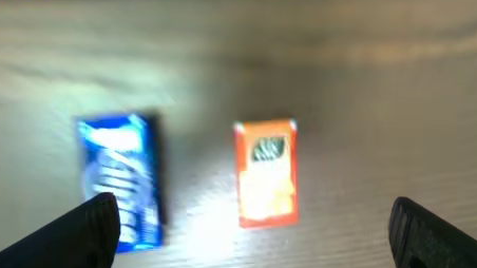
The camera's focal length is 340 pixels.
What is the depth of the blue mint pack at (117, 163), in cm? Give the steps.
Actual size ≈ 7.8 cm
Edge pixels: (114, 116), (125, 251)
Size in pixels = √((125 − 114)² + (251 − 116)²) = 135 px
Depth = focal length × actual size / size in pixels = 340 × 7.8 / 135 = 19.6 cm
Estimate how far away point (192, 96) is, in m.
0.22
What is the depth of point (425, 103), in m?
0.25
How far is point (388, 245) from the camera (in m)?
0.24
